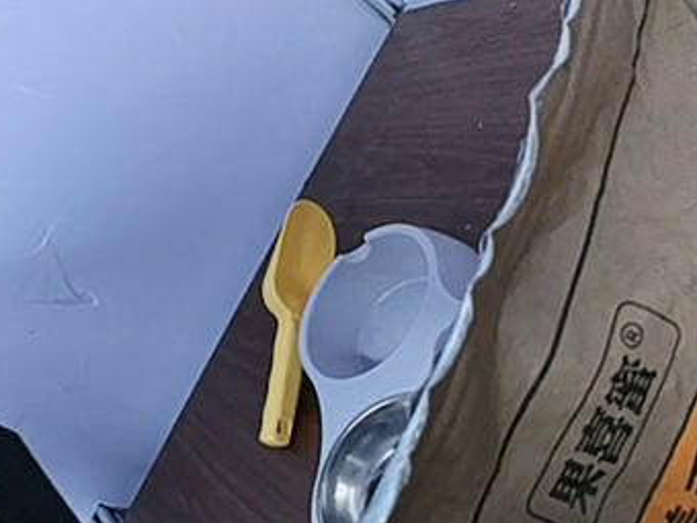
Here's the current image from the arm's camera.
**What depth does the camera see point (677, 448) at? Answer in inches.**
~4.6 in

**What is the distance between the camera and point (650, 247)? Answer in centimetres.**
~11.9 cm

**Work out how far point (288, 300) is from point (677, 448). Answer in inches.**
~20.1 in

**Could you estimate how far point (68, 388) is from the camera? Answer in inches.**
~27.8 in

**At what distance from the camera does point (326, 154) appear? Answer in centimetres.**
~79.3 cm

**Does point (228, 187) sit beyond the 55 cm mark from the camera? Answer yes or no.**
Yes

